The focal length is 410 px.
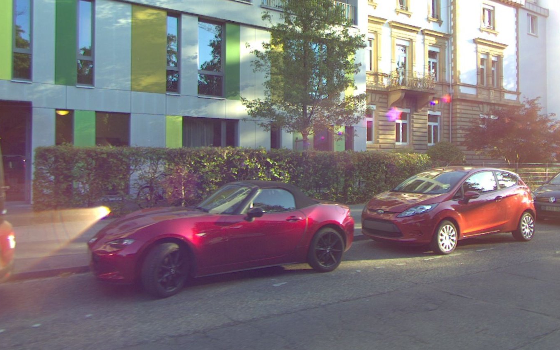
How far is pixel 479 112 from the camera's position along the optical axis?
22933 mm

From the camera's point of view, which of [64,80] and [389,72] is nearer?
[64,80]

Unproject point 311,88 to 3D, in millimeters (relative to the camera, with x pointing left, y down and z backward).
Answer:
(-1149, -3026, -14612)

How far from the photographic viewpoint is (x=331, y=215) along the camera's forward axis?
6.09 metres

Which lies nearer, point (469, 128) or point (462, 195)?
point (462, 195)

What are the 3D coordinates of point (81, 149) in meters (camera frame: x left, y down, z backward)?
(4.75, -0.58, -9.65)

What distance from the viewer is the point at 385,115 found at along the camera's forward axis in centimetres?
2291

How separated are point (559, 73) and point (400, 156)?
22.6 m

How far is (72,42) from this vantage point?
13116mm

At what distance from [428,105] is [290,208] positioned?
2155 cm

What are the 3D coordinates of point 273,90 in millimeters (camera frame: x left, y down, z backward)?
(288, -3430, -17079)

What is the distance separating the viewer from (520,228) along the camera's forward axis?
326 inches

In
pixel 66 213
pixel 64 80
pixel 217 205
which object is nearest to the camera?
pixel 217 205

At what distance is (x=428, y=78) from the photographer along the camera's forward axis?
76.2 feet

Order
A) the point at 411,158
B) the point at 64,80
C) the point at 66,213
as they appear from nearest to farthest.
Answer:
the point at 66,213 → the point at 64,80 → the point at 411,158

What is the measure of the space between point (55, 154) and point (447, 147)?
1816cm

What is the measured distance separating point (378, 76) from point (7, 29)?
56.4ft

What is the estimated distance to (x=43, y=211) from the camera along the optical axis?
374 inches

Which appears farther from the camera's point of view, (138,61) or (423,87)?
(423,87)

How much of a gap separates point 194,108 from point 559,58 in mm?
27851

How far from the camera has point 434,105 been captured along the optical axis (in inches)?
986

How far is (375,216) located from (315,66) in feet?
28.8

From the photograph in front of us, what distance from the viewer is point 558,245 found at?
7117 millimetres
